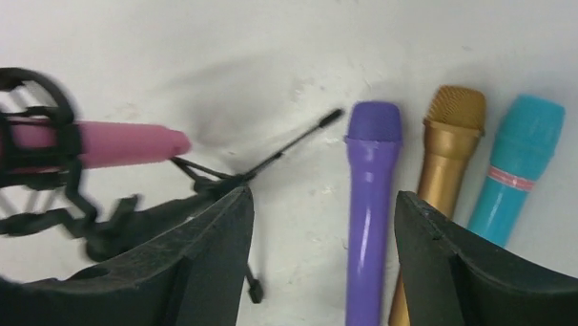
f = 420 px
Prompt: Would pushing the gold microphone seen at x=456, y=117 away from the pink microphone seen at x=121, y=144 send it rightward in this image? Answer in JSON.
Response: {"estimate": "yes"}

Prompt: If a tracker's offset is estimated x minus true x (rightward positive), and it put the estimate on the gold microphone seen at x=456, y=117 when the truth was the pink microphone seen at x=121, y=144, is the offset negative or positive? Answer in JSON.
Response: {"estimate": "positive"}

